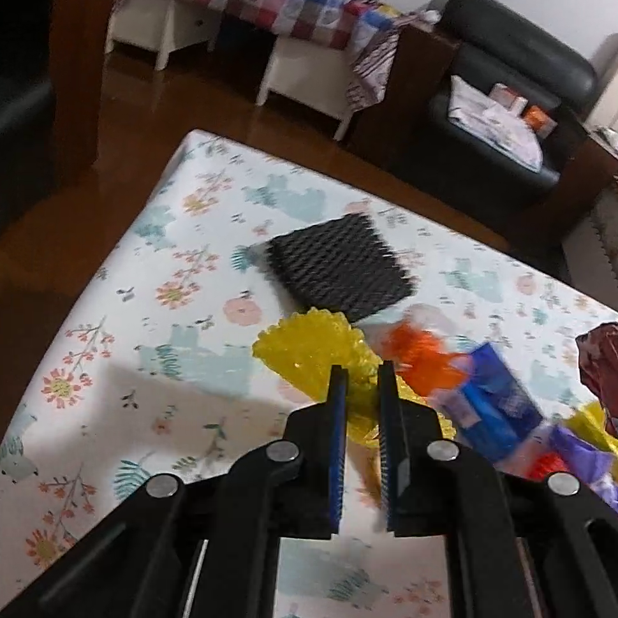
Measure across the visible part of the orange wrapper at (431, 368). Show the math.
Actual size ≈ 4.9 cm
Edges: (388, 336), (457, 387)
Size in pixels = √((457 − 388)² + (387 − 336)²) = 86 px
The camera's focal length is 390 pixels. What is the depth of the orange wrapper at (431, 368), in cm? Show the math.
Depth = focal length × actual size ÷ size in pixels = 390 × 4.9 ÷ 86 = 22.2 cm
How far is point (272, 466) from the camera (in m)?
0.071
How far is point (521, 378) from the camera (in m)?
0.293
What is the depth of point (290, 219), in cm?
30.2
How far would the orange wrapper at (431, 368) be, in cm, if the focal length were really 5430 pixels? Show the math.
Depth = focal length × actual size ÷ size in pixels = 5430 × 4.9 ÷ 86 = 309.4 cm
